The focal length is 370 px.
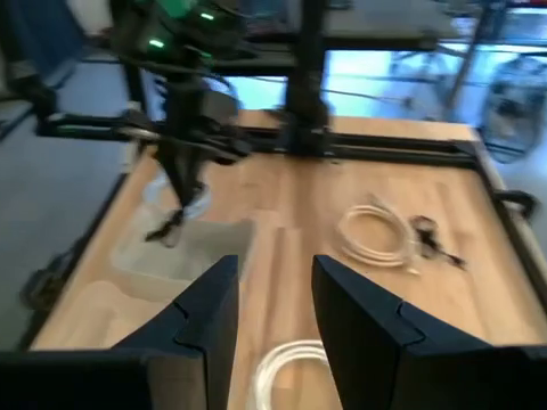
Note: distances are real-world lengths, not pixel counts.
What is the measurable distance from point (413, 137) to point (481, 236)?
30.2 cm

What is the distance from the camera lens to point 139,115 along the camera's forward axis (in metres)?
0.405

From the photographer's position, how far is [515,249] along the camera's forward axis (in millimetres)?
666

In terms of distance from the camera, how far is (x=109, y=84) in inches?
115.74

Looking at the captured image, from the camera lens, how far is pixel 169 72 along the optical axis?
0.427 meters

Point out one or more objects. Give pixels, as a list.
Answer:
- cable (194, 210)

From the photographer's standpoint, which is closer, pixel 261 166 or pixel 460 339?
pixel 460 339

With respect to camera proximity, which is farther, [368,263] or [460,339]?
[368,263]

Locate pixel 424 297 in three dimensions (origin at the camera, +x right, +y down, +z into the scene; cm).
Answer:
(23.1, 14.3, 58.6)

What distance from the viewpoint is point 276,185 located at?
2.517 feet

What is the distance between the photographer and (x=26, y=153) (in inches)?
87.99

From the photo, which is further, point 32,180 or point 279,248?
point 32,180

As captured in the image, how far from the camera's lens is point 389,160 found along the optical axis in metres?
0.837

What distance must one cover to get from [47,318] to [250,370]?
309 millimetres

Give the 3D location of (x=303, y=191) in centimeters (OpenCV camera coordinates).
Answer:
(5.9, -2.7, 75.6)

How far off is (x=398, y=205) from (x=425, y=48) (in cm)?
57.0

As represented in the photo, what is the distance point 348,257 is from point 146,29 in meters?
0.455

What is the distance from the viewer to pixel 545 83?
2216mm
